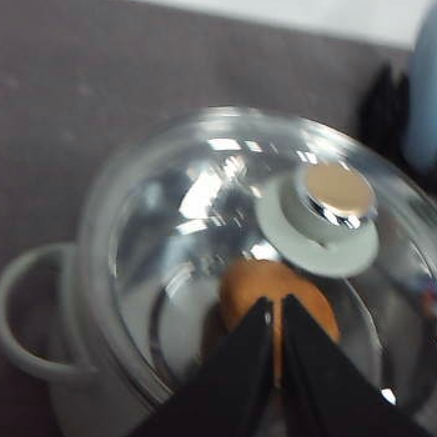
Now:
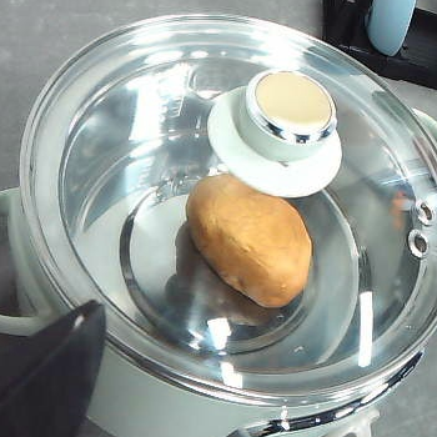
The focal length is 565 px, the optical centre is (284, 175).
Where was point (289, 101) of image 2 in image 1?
[332, 186]
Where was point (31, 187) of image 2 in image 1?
[88, 244]
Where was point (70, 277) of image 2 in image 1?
[112, 331]
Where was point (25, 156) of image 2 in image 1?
[86, 215]
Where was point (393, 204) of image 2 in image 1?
[419, 300]
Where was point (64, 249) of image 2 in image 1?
[109, 305]
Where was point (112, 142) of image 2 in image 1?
[160, 218]
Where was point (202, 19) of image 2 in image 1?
[259, 114]
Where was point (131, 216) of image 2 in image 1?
[165, 290]
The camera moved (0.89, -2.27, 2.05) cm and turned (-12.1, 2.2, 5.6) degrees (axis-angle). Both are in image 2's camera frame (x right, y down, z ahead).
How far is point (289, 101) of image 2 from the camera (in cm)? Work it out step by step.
Same point in image 1: (332, 186)
Lens distortion: small
With the camera's turn undone = (332, 186) rotated by (12.1, -2.2, -5.6) degrees = (306, 62)
Parallax in y = 62 - 101 = -39 px
Pixels from centre = 62 - 175 = -113 px
Depth = (focal length * move down - pixels from centre * move ahead) / parallax = (565 * (-2.27) - (-113) * 2.05) / (-39) = (-1282.55 - (-231.65)) / (-39) = -1050.9 / (-39) = 26.9 cm
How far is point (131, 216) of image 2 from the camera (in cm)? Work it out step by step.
Same point in image 1: (165, 290)
Lens distortion: small
With the camera's turn undone = (165, 290) rotated by (12.1, -2.2, -5.6) degrees = (151, 182)
Parallax in y = 182 - 216 = -34 px
Pixels from centre = 182 - 175 = 7 px
Depth = (focal length * move down - pixels from centre * move ahead) / parallax = (565 * (-2.27) - 7 * 2.05) / (-34) = (-1282.55 - 14.35) / (-34) = -1296.9 / (-34) = 38.1 cm
